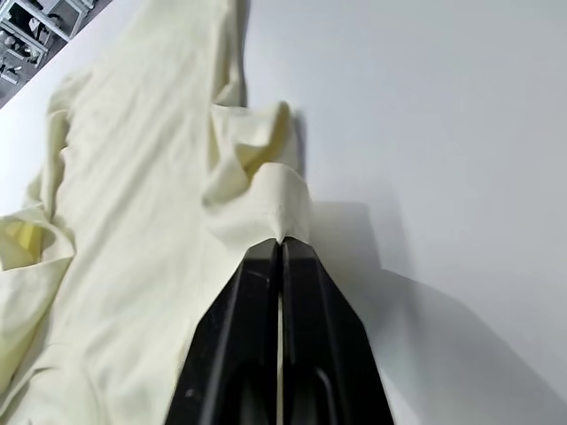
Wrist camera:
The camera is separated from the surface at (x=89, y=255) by 23 cm.
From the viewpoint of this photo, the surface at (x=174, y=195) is 19 cm away.
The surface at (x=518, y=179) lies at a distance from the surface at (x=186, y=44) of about 28 cm.
